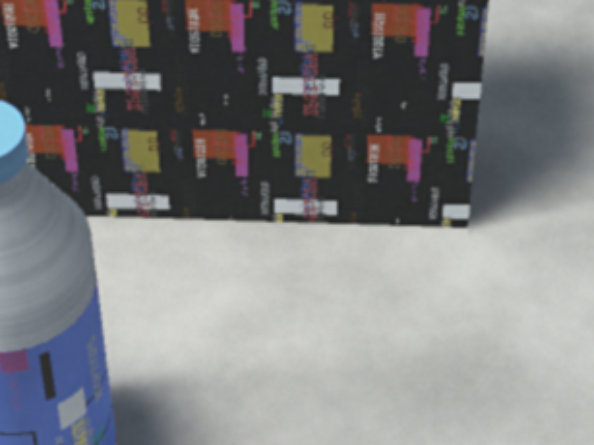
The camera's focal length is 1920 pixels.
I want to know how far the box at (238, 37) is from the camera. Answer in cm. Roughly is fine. Approximately 81 centimeters
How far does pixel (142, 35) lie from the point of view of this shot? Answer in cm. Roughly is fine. Approximately 81 centimeters
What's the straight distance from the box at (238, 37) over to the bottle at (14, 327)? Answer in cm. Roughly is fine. Approximately 19 centimeters
